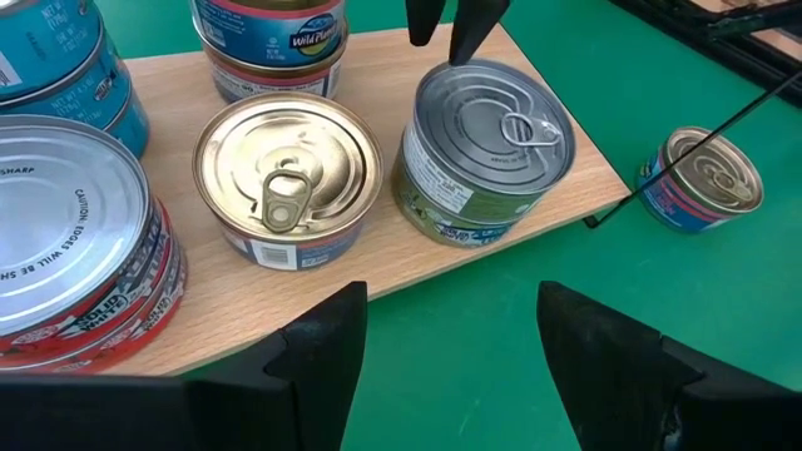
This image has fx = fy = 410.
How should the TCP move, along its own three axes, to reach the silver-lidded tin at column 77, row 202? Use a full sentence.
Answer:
To touch the silver-lidded tin at column 77, row 202, the robot must shift its gripper 5.0 inches to the left, 0.6 inches up and 1.6 inches forward.
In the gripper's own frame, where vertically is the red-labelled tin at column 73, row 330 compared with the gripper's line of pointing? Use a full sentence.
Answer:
The up/down offset of the red-labelled tin at column 73, row 330 from the tool axis, in the gripper's own frame, is 0.8 inches down.
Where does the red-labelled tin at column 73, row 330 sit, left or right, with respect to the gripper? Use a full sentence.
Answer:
To center on the red-labelled tin at column 73, row 330, the arm must translate left.
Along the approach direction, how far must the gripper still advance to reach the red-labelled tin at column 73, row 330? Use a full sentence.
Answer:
To be level with the red-labelled tin at column 73, row 330, the gripper must still advance 0.6 inches.
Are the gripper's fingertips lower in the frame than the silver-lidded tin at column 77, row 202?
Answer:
Yes.
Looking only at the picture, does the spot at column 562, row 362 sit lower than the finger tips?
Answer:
Yes.
